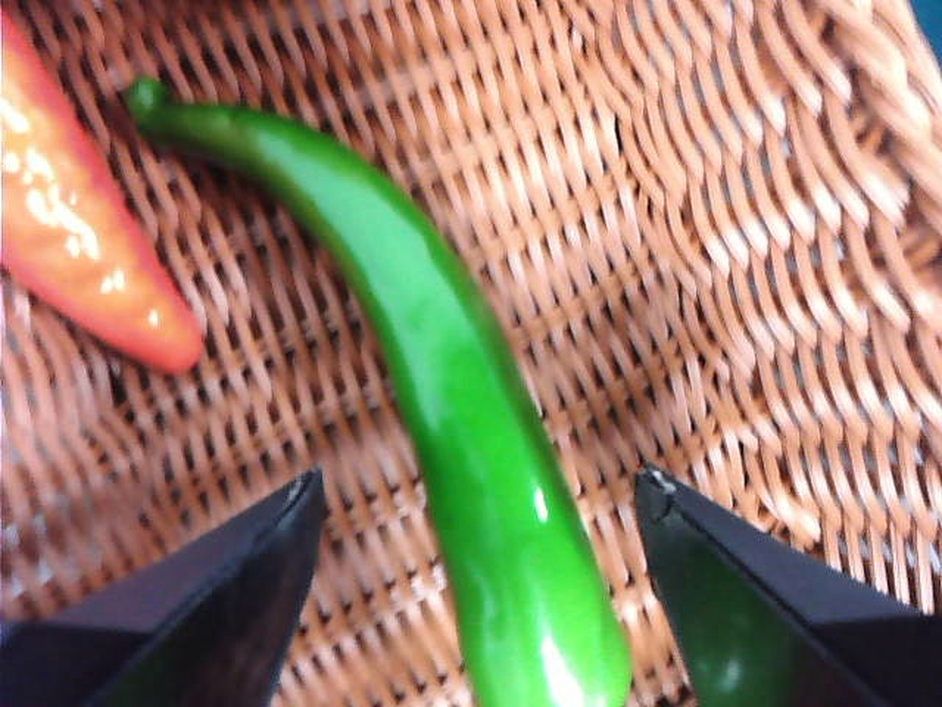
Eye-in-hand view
Along the tool axis, the orange carrot at (75, 251) sits beyond the tool tip by 0.012 metres.
The left/right displacement of the orange carrot at (75, 251) relative to the tool tip is 0.077 metres to the left.
Measured left/right from the fingertips, the long glossy green pepper at (443, 354) sits 0.007 metres to the left.
